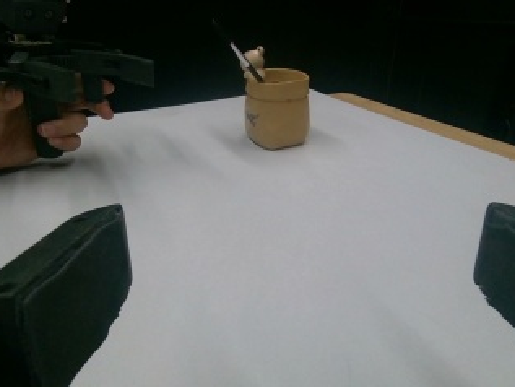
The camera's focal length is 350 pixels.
How far off is the tan cup at (278, 113) from whoever took this picture? Tell me briefly. 0.390 meters from the camera.
Would a 0.1 meters slot accommodate the tan cup at (278, 113) widthwise? Return a boolean. True
